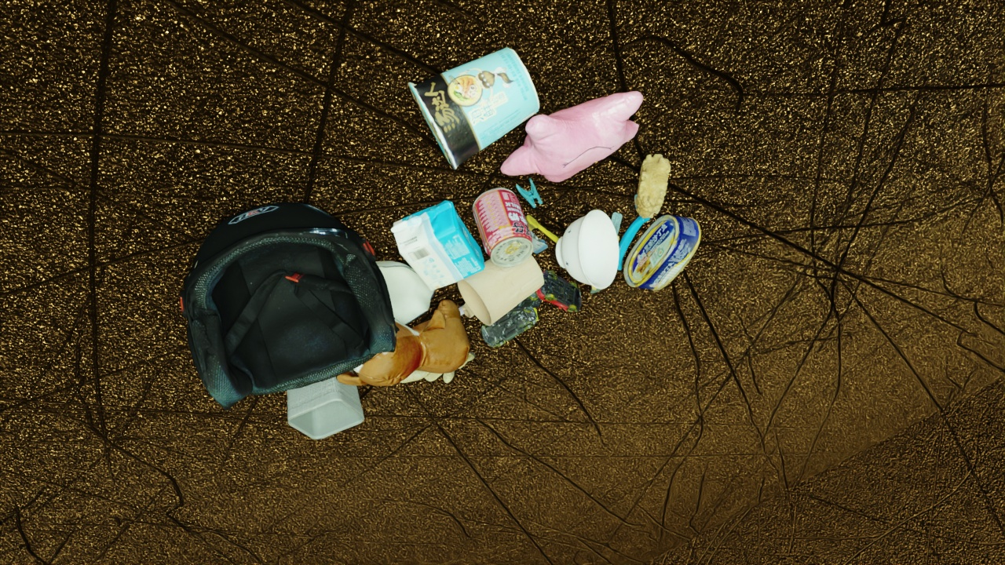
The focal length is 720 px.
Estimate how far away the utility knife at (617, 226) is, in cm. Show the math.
Edge pixels: (620, 212), (598, 292)
Real span across the line of sight ~ 13.7 cm
Span in pixels = sqrt((620 - 598)**2 + (292 - 212)**2) = 83 px
Distance = focal length * real span / span in pixels = 720 * 13.7 / 83 = 118.8 cm
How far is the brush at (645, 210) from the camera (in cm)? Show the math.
Edge pixels: (653, 155), (621, 269)
Real span across the line of sight ~ 17.9 cm
Span in pixels = sqrt((653 - 621)**2 + (269 - 155)**2) = 118 px
Distance = focal length * real span / span in pixels = 720 * 17.9 / 118 = 109.2 cm
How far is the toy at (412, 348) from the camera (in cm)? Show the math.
Edge pixels: (340, 382), (462, 321)
Real span across the line of sight ~ 20.3 cm
Span in pixels = sqrt((462 - 340)**2 + (382 - 321)**2) = 136 px
Distance = focal length * real span / span in pixels = 720 * 20.3 / 136 = 107.5 cm
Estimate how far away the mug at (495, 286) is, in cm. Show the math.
Edge pixels: (465, 314), (536, 260)
Real span across the line of sight ~ 13.5 cm
Span in pixels = sqrt((536 - 465)**2 + (314 - 260)**2) = 89 px
Distance = focal length * real span / span in pixels = 720 * 13.5 / 89 = 109.2 cm
